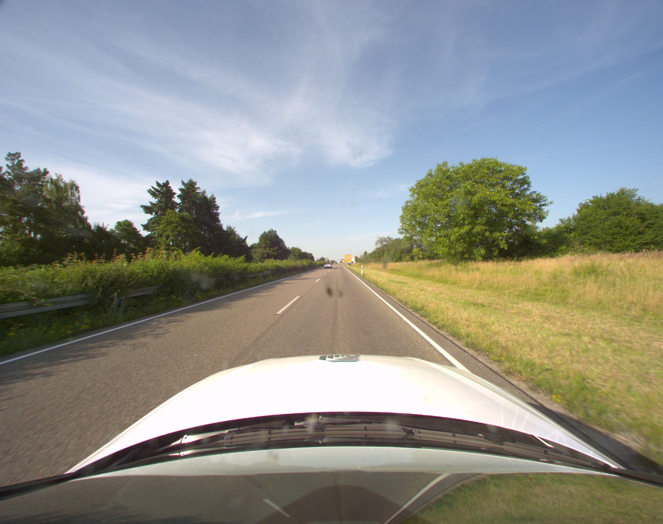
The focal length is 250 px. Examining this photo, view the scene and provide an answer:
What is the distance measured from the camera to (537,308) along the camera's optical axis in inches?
298

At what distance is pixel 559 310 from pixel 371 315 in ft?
17.2

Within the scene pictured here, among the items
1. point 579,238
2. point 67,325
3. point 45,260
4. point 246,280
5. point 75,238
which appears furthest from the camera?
point 579,238

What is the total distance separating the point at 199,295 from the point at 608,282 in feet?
51.2

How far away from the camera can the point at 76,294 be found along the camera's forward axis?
6.35m

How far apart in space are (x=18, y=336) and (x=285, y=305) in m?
5.98

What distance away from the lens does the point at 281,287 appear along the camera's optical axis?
1617 cm

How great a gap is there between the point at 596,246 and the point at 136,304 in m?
37.6

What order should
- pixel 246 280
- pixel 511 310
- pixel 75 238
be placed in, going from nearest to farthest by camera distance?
pixel 511 310 → pixel 246 280 → pixel 75 238

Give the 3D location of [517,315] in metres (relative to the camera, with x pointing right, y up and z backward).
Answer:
(5.27, -1.59, -7.24)

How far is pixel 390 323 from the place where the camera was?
20.1 ft

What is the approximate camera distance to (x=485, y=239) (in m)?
23.7

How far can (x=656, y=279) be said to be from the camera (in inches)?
321

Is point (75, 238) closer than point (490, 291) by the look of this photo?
No

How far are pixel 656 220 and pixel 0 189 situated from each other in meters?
57.6

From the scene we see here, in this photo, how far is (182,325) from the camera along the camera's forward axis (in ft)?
20.6

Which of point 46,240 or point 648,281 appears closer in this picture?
point 648,281

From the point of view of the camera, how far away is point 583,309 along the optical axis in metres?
6.85

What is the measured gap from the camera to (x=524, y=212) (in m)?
22.7

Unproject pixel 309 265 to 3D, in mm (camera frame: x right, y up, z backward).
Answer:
(-5867, -1156, -53999)

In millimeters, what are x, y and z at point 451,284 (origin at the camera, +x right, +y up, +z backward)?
(7018, -1428, -15088)

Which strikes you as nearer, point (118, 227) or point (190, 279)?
point (190, 279)

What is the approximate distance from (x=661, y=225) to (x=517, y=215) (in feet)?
48.4
